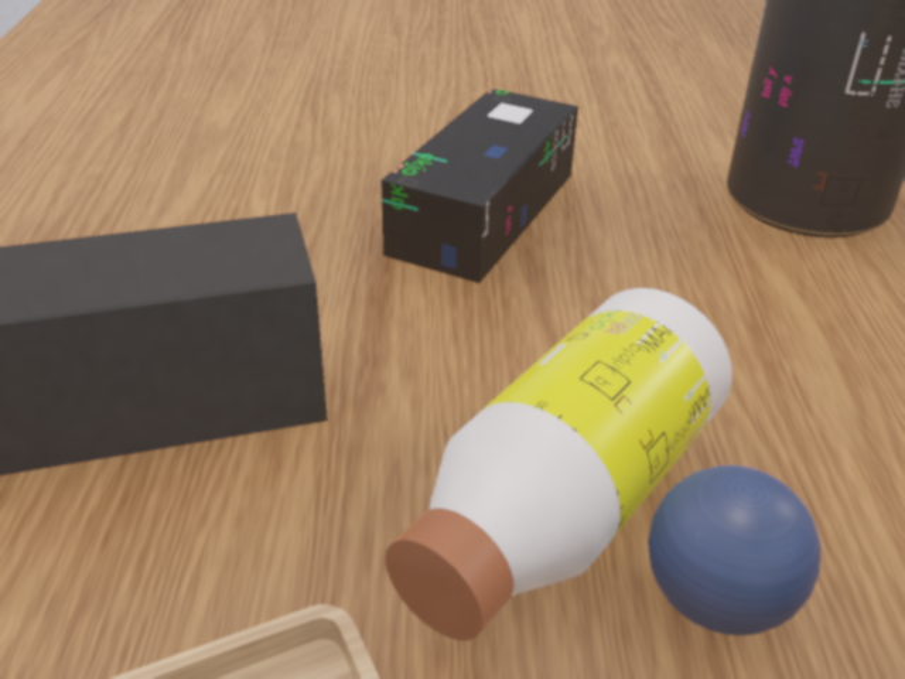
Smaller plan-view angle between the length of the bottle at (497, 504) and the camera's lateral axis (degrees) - 52 degrees
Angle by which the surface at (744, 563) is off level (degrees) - 50 degrees
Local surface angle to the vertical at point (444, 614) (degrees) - 0 degrees
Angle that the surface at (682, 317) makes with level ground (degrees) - 18 degrees
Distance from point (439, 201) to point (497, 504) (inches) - 6in
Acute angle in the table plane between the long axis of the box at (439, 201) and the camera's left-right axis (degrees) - 64 degrees
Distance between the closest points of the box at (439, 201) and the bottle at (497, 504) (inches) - 3in
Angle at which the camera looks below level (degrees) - 37 degrees
